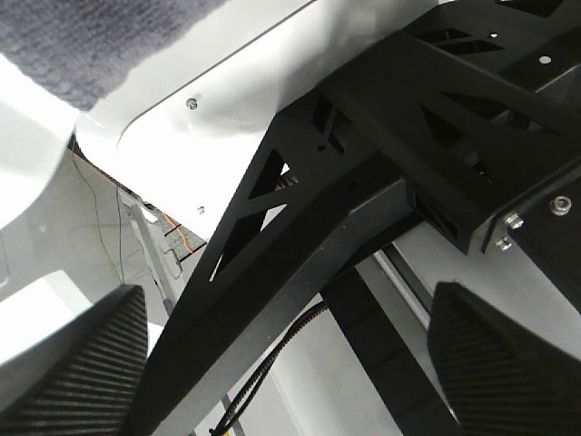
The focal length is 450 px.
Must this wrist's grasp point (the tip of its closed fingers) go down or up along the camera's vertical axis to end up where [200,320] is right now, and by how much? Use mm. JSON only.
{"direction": "down", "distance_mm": 43}

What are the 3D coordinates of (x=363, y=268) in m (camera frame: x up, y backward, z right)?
(-0.067, -0.431, 0.072)

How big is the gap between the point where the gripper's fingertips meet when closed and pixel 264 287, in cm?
15.9

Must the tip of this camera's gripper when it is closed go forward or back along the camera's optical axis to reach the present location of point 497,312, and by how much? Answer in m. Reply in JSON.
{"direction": "back", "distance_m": 0.023}

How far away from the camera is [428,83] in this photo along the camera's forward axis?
1.051ft

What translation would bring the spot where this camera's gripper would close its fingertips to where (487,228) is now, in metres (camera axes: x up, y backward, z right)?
(0.015, -0.131, 0.111)

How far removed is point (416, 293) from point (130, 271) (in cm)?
77.8

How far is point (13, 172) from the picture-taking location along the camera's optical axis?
11.3 centimetres

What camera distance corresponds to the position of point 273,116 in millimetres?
417

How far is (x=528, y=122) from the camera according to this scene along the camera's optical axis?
0.884 feet

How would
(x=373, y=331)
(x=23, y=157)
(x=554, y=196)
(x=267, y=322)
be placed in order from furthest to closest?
(x=373, y=331)
(x=267, y=322)
(x=554, y=196)
(x=23, y=157)

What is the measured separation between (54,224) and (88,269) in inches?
4.13

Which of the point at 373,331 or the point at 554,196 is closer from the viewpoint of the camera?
the point at 554,196

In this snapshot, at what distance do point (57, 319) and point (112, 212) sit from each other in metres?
0.409

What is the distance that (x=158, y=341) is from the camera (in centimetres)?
27.7

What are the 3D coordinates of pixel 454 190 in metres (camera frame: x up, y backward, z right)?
(0.005, -0.258, 0.095)

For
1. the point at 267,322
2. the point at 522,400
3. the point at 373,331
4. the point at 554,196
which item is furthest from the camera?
the point at 373,331

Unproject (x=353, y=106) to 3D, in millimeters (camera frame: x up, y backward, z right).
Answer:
(70, -345, 50)

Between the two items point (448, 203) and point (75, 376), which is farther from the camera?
point (448, 203)

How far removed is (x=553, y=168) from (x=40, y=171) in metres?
0.232

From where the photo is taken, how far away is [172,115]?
1.188 ft

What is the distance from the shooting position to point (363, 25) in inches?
14.84

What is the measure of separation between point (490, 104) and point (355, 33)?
138 millimetres

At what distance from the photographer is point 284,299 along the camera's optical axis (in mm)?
288

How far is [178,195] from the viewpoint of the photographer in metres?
0.455

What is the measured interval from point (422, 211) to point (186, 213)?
0.265 meters
